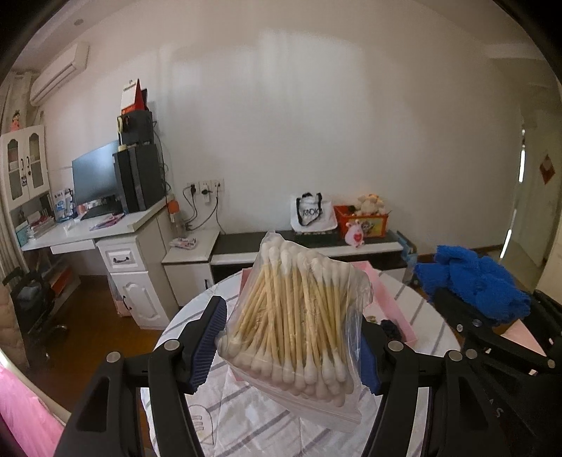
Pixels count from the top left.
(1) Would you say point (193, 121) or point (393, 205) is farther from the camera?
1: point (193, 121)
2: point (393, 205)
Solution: 2
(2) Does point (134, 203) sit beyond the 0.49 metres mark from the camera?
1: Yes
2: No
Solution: 1
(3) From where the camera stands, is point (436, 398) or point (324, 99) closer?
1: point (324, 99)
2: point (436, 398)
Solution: 2
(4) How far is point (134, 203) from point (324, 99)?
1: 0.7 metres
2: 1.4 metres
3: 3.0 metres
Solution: 2
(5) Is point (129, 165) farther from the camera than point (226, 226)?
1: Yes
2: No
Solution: 2
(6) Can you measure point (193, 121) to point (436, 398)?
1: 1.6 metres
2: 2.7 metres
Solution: 1
